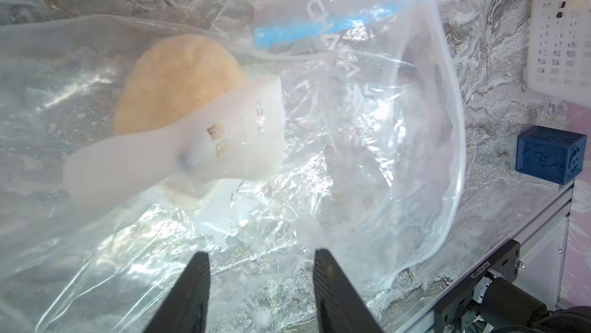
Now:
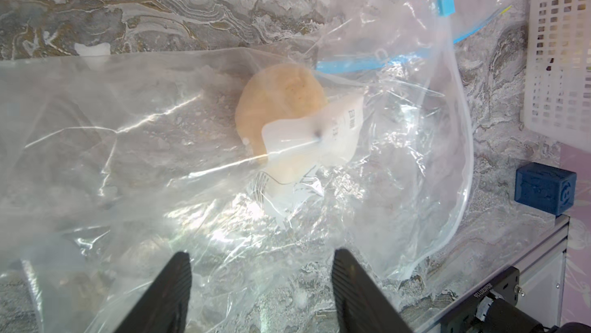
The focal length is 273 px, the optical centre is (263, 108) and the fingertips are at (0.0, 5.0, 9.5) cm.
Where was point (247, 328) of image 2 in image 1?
out of view
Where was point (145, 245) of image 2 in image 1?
[31, 295]
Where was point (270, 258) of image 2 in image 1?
[216, 280]
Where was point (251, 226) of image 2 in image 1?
[182, 248]
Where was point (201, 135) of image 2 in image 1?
[91, 143]
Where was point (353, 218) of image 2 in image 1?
[322, 218]
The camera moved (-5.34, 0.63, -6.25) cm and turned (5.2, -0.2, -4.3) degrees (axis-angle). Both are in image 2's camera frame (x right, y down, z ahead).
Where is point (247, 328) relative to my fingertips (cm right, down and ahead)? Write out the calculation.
Same point in image 1: out of view, so can't triangulate
Depth: about 26.4 cm
Right of the camera: about -1.5 cm
Down from the camera: about 20.0 cm
Offset = (right, down, depth) - fingertips = (-1.5, 20.0, 26.4) - (0.0, 5.0, 9.5) = (-1.5, 15.0, 16.9) cm
Is that point where the fingertips would close? no
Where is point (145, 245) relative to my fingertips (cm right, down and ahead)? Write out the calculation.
Same point in image 1: (31, 295)
Lens distortion: small
Without the rotation = (31, 295) rotated by (-5.2, 0.2, 4.3) degrees = (2, 313)
Shift in x = 2 - 145 = -143 px
Pixels from centre = 2 - 263 = -261 px
Depth = (focal length * move right - pixels from centre * move ahead) / shift = (273 * (-5.34) - (-261) * (-6.25)) / (-143) = (-1457.82 - 1631.25) / (-143) = -3089.07 / (-143) = 21.6 cm
Right of the camera: about -9.3 cm
Down from the camera: about 10.2 cm
Offset = (right, down, depth) - fingertips = (-9.3, 10.2, 21.6) - (0.0, 5.0, 9.5) = (-9.3, 5.2, 12.1) cm
Is that point where the fingertips would close? no
